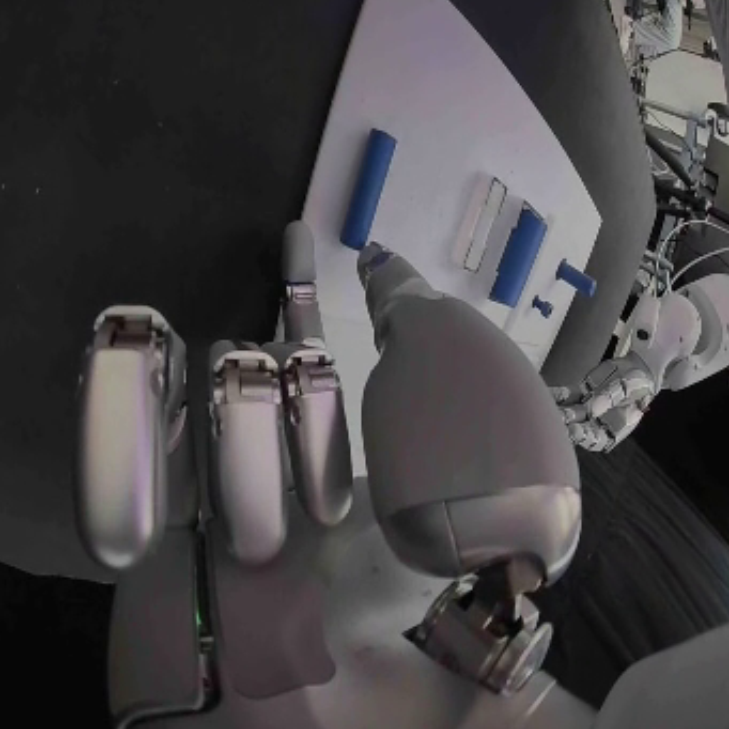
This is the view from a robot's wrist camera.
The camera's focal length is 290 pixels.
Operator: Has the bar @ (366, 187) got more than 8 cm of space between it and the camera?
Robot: Yes
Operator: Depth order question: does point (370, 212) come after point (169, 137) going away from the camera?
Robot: Yes
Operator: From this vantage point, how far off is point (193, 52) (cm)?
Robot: About 7.8 cm
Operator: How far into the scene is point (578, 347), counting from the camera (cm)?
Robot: About 44.4 cm
